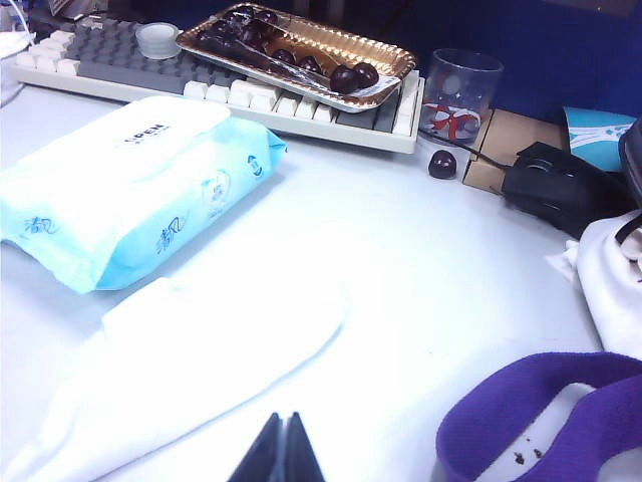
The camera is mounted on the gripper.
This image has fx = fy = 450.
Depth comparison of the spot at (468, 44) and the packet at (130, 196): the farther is the spot at (468, 44).
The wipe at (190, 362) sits 247mm from the camera.
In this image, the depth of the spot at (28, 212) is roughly 274mm.
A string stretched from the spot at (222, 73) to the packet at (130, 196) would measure 265mm.
